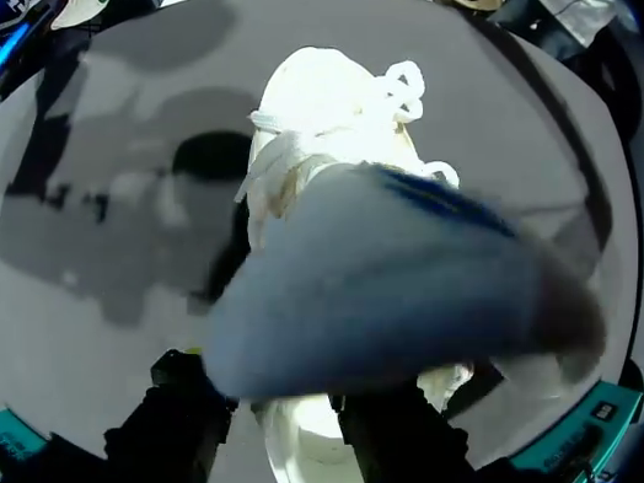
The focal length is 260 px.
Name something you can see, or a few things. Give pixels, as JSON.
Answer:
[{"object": "shoe", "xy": [329, 105]}]

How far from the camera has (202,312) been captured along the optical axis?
0.541 feet

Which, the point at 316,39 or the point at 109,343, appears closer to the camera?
the point at 109,343

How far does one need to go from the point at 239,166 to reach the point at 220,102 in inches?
2.44

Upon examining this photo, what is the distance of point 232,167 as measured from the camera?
6.85 inches

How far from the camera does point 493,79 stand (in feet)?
0.689

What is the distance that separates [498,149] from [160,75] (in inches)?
13.07

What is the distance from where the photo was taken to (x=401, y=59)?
0.647 ft

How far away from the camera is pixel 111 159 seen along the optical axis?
0.537 feet

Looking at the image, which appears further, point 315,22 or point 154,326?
point 315,22

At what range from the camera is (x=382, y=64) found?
0.637 feet

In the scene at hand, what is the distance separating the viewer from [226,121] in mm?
176

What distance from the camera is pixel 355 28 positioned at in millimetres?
196

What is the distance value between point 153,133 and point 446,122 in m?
0.254

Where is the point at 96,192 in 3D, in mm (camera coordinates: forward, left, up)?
(160, 195, 43)

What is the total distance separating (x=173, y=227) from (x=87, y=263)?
0.322 feet

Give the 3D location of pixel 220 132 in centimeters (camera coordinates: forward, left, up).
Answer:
(17.5, 7.6, 8.4)
